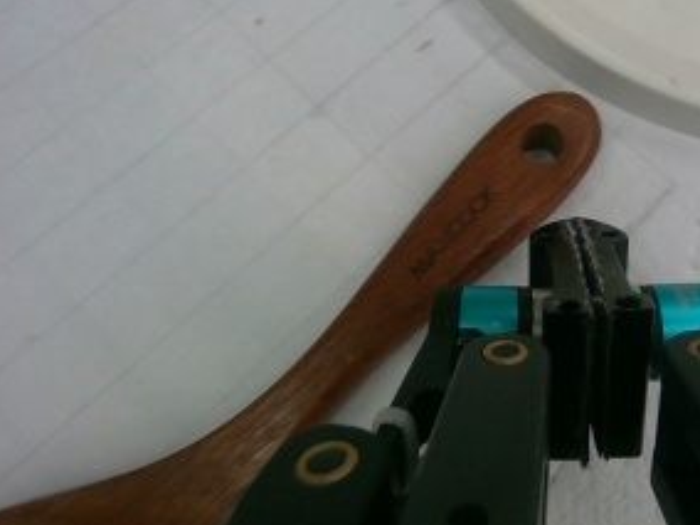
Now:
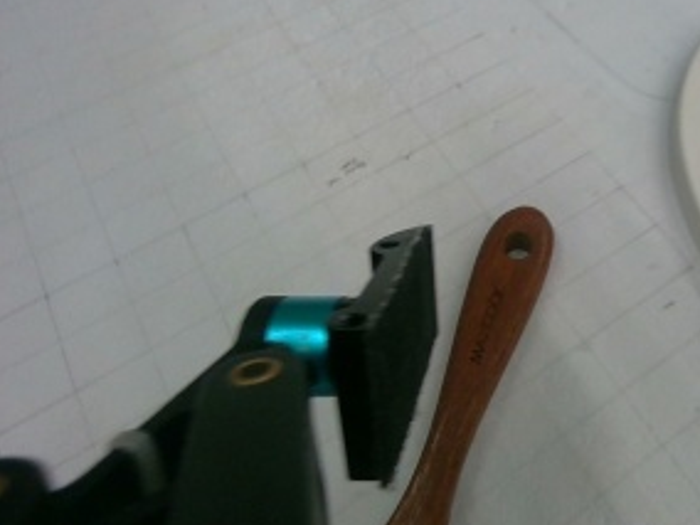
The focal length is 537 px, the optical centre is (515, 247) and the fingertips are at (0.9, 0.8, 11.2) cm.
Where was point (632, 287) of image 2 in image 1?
[377, 31]
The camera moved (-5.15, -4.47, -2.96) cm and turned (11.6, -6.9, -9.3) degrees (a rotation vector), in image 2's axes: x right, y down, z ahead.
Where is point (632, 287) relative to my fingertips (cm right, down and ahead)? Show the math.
In image 1: (377, 31)
Lens distortion: small
Corrected for the turn = (377, 31) rotated by (-11.6, 6.9, 9.3) degrees = (475, 139)
Parallax in x = 475 − 632 = -157 px
Pixels from centre = 475 − 515 = -40 px
Depth = (focal length × move right − pixels from centre × move ahead) ÷ parallax = (537 × (-5.15) − (-40) × (-2.96)) ÷ (-157) = (-2765.55 − 118.4) ÷ (-157) = -2883.95 ÷ (-157) = 18.4 cm
Right of the camera = (x − centre x) × depth ÷ focal length = (632 − 515) × 18.4 ÷ 537 = 4.0 cm
Down from the camera = (y − centre y) × depth ÷ focal length = (287 − 247) × 18.4 ÷ 537 = 1.4 cm
Offset = (right, down, depth) − fingertips = (4.0, 1.4, 18.4) − (0.9, 0.8, 11.2) = (3.1, 0.6, 7.2) cm
Between the fingers? no
